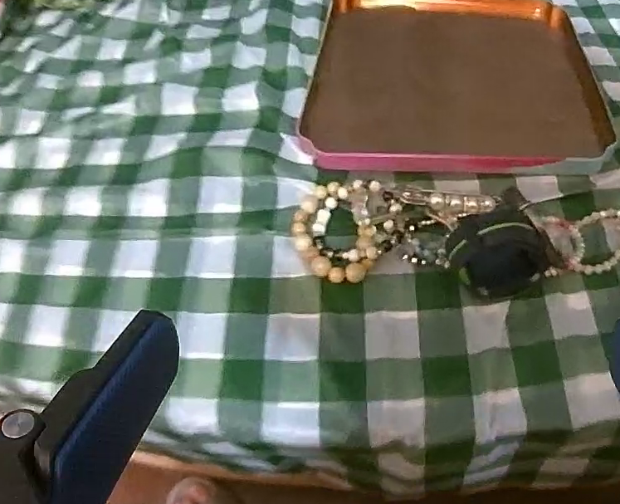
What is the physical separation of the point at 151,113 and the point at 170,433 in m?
0.279

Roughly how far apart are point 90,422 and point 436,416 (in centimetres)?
22.2

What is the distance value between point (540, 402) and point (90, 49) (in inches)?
21.40

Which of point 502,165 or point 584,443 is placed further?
point 502,165

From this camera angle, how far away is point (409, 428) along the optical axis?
10.56 inches

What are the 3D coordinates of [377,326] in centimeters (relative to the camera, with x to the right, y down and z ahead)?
(4.0, 4.6, 30.6)

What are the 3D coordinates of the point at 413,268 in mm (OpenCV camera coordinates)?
(66, 11, 325)

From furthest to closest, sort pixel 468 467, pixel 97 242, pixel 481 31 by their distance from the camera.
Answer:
pixel 481 31
pixel 97 242
pixel 468 467

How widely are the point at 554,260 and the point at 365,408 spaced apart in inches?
6.07

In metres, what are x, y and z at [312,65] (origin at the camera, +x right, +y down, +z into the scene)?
(0.000, -0.172, 0.453)

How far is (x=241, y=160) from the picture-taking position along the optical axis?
380 mm

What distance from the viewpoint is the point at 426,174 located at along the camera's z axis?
35.9cm

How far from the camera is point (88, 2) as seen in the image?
1.878 feet

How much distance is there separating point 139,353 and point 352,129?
0.326m

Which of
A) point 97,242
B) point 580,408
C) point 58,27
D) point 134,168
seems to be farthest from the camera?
point 58,27

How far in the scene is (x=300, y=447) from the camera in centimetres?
28.4

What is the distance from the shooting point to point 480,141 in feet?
1.248

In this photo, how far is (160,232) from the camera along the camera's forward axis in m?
0.363

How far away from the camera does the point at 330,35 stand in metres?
0.474

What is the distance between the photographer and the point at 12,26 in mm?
570

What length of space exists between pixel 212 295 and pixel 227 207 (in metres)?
0.070

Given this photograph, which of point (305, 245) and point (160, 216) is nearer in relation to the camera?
point (305, 245)

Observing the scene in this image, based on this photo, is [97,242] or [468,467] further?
[97,242]
